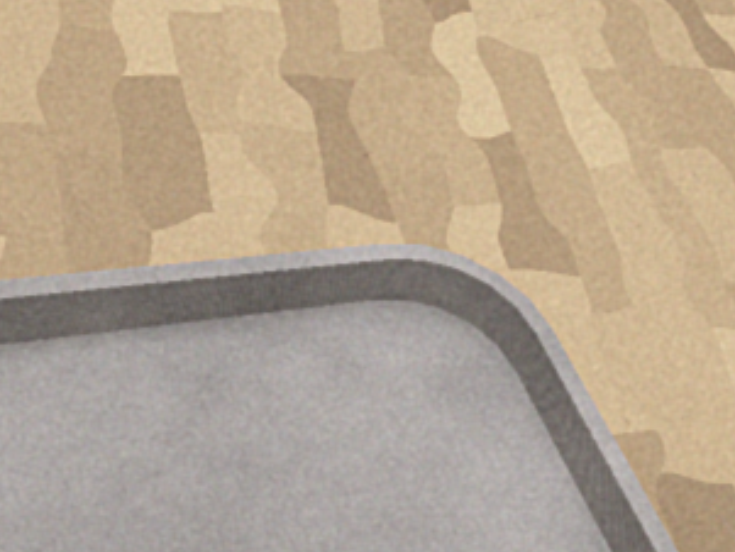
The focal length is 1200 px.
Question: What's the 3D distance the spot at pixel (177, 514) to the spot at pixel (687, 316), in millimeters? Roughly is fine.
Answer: Roughly 205 millimeters.

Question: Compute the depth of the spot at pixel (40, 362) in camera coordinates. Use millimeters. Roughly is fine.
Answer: About 343 millimeters.

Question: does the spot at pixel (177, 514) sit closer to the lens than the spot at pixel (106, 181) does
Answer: yes

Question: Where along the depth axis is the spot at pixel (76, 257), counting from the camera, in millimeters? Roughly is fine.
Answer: 377 millimeters, roughly.

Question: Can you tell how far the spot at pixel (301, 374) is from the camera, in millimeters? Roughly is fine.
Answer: Depth: 362 millimeters.

